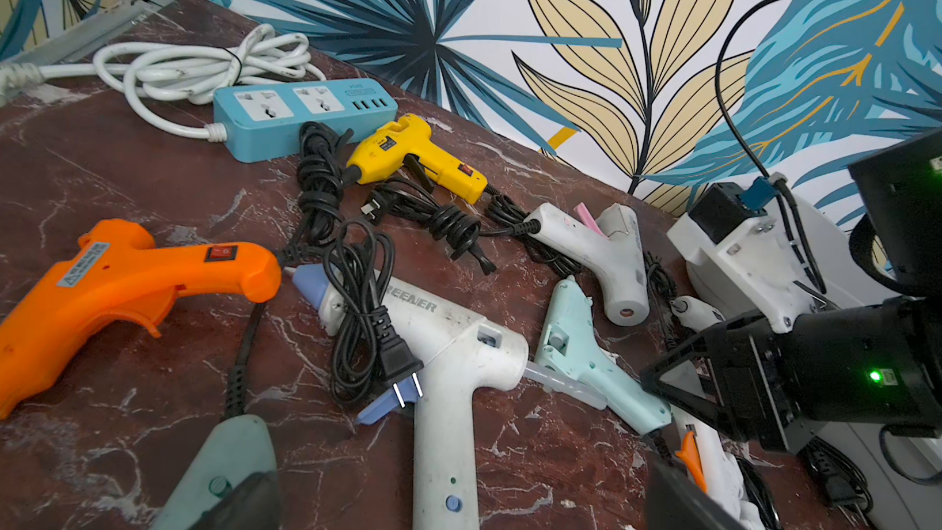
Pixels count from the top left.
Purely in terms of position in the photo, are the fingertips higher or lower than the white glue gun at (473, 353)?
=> Lower
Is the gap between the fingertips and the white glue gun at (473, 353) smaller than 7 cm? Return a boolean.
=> False
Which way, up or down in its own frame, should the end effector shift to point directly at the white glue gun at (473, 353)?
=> Down
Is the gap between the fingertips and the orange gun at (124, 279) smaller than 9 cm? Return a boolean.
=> False
